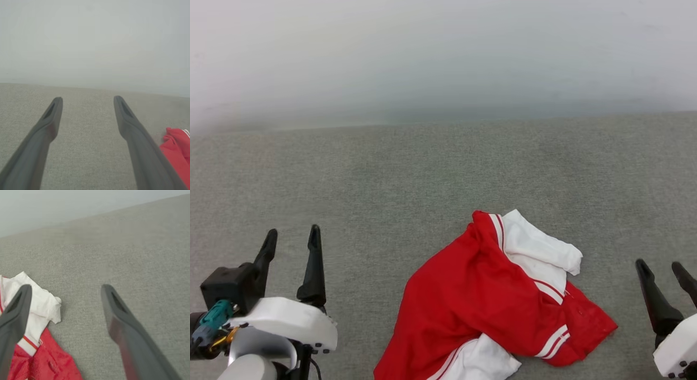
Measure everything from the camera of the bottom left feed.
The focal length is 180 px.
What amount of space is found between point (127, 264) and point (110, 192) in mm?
390

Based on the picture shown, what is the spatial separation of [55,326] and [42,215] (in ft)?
1.652

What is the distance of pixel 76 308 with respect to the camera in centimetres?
24.4

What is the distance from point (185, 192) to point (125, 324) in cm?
65.2

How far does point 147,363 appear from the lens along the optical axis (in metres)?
0.072

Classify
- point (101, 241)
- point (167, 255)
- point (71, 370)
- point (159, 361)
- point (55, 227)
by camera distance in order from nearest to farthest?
point (159, 361) → point (71, 370) → point (167, 255) → point (101, 241) → point (55, 227)

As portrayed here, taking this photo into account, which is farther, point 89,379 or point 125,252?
point 125,252

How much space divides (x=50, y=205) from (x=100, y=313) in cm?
49.2

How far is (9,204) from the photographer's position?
0.563 m

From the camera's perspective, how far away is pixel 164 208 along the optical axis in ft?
1.276

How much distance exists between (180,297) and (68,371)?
0.534 feet

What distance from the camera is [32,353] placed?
0.675 feet

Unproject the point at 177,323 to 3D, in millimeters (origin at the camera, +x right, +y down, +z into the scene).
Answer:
(92, 43, 216)

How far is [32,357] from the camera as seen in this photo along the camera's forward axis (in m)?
0.204

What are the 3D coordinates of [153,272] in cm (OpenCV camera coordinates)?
(8.3, -1.8, 26.7)

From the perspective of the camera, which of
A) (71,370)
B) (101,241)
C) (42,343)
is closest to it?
(71,370)

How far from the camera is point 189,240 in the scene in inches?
11.96

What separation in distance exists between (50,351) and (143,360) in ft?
0.519

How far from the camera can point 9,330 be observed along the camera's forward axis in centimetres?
7.1

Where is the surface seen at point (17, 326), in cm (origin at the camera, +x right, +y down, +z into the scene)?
(-3.6, 2.0, 7.7)

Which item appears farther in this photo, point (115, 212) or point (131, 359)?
point (115, 212)

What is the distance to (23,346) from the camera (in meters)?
0.205
